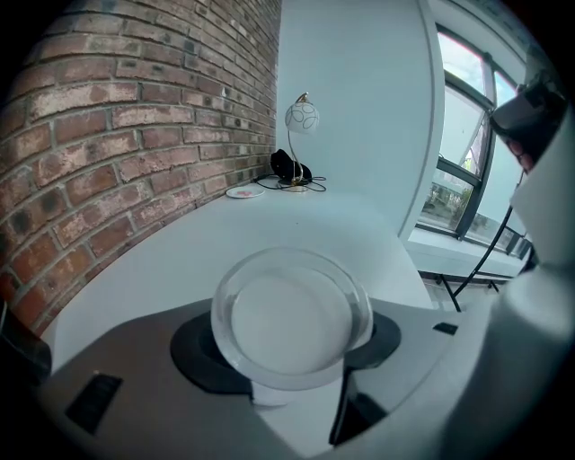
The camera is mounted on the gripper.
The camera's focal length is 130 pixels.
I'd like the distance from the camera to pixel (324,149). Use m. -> Looks like 0.813 metres.
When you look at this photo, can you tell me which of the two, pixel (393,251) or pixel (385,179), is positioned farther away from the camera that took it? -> It would be pixel (385,179).
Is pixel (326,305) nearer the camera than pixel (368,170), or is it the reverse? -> Pixel (326,305), I think.
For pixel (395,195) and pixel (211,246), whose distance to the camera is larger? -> My answer is pixel (395,195).
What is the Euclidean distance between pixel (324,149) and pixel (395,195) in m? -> About 0.615 metres.
